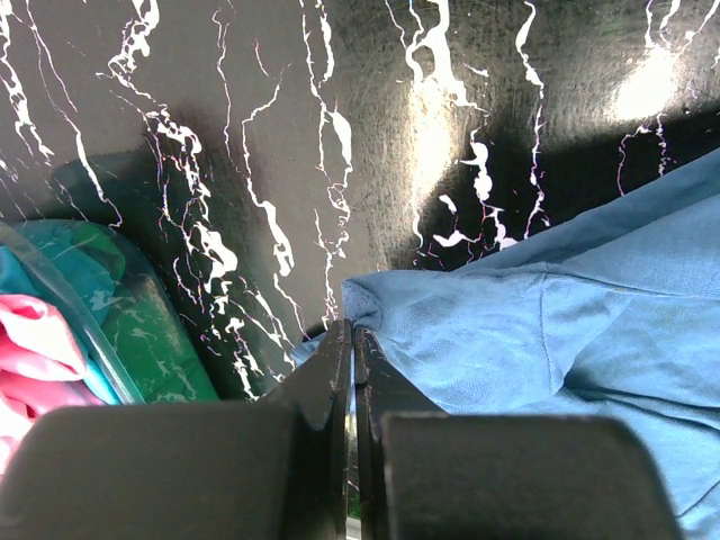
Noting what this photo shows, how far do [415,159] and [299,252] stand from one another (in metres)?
0.10

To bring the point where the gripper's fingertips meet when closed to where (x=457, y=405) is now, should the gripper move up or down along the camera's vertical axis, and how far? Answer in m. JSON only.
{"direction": "down", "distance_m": 0.048}

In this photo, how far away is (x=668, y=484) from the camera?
248 mm

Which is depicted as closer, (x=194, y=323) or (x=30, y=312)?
(x=30, y=312)

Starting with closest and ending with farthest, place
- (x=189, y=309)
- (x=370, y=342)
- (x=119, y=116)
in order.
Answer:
(x=370, y=342) < (x=119, y=116) < (x=189, y=309)

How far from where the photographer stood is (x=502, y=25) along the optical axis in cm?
17.7

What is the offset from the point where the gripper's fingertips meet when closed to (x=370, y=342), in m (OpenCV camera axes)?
(0.004, 0.000, -0.027)

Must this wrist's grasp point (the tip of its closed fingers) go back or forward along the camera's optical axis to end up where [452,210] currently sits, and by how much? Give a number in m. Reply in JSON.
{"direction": "forward", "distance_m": 0.077}

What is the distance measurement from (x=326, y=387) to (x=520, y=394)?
16.7 centimetres

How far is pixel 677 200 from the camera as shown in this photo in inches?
7.00

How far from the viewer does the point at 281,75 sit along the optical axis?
22.1cm

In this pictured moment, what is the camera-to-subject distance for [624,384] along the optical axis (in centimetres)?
23.6

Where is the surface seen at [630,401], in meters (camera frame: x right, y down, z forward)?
(0.147, 0.069, 0.237)

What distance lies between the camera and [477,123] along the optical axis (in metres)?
0.20

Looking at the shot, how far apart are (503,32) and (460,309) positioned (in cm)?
11.6

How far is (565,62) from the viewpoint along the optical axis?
176 millimetres

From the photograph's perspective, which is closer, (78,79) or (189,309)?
(78,79)

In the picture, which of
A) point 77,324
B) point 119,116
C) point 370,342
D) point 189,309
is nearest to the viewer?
point 370,342

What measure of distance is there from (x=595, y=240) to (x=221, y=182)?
8.27 inches

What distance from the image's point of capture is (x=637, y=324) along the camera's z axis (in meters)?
0.22

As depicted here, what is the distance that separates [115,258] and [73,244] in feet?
0.09

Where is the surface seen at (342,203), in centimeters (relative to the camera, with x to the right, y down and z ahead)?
(-1.1, -4.0, 24.7)

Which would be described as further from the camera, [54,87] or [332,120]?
[54,87]

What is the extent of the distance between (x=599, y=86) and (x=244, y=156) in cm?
18.2

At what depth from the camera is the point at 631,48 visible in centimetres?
16.6

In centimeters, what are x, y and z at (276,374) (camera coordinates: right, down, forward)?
(-6.8, 8.0, 35.0)

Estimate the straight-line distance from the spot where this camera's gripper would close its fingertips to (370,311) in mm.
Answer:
18
